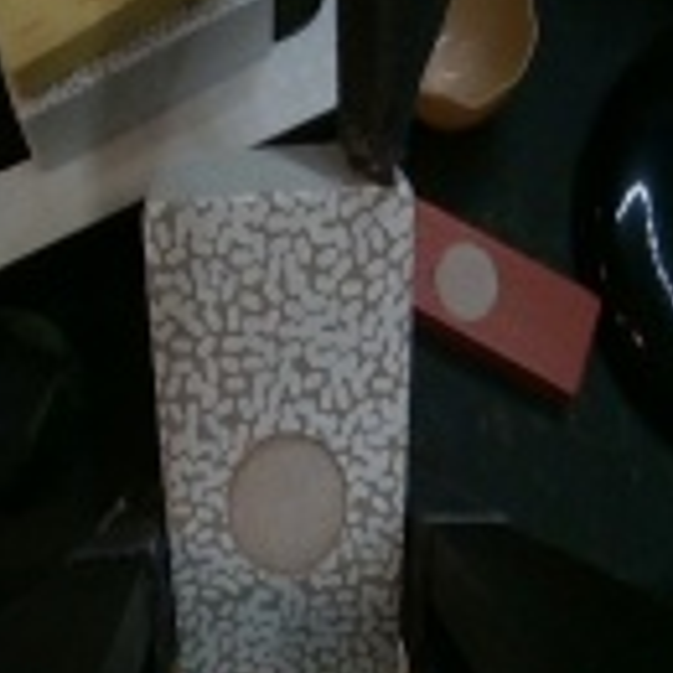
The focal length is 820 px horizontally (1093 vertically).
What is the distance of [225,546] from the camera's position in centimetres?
12.2

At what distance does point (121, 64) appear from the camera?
20.2 centimetres

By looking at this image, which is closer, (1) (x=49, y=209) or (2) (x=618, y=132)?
(1) (x=49, y=209)

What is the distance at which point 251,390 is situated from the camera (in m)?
0.116

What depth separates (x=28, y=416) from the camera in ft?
0.695

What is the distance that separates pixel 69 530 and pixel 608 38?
21.0cm

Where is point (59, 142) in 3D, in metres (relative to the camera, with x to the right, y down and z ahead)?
(-0.073, -0.038, 0.210)

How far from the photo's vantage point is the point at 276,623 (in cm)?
12.7

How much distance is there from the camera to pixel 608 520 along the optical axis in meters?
0.240

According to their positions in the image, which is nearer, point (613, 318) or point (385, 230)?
point (385, 230)

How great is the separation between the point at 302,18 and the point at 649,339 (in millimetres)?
120

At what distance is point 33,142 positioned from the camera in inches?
8.09

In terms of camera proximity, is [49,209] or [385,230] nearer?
[385,230]

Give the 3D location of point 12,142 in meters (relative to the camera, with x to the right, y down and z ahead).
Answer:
(-0.089, -0.040, 0.218)

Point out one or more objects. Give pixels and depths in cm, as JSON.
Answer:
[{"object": "rice packet", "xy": [276, 442], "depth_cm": 11.8}]

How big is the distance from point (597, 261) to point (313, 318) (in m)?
0.161

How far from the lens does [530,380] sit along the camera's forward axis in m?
0.242
